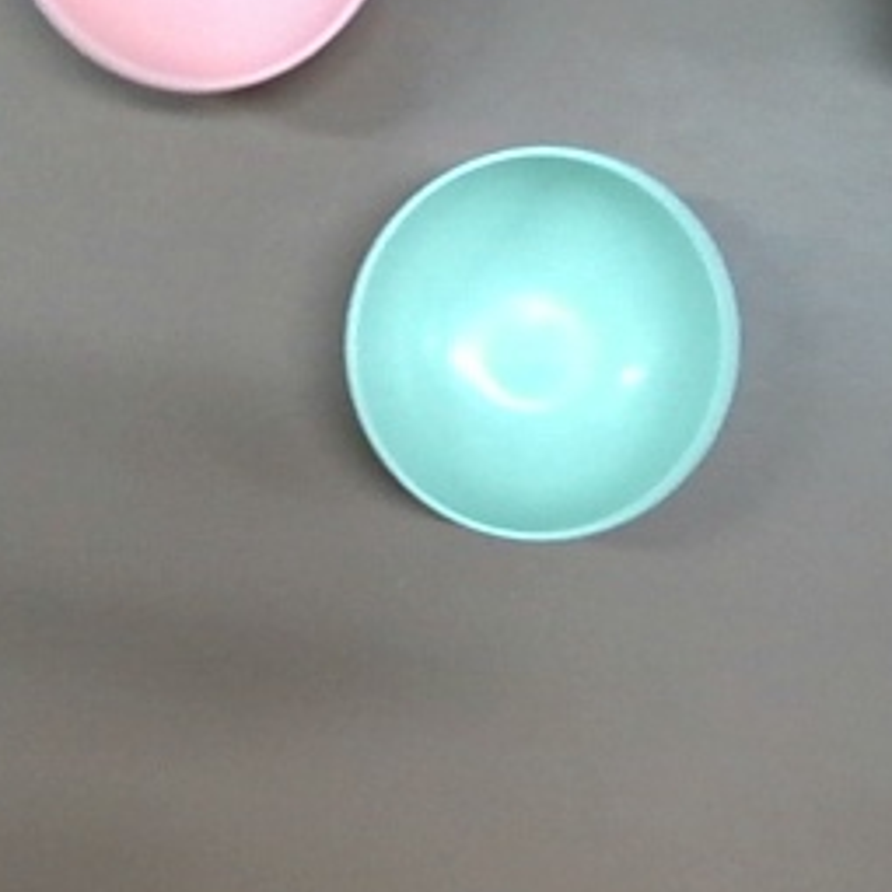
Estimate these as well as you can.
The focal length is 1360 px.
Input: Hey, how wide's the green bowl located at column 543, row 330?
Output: I'd estimate 5.5 inches.
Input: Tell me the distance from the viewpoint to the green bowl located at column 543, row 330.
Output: Somewhere near 20.3 inches.
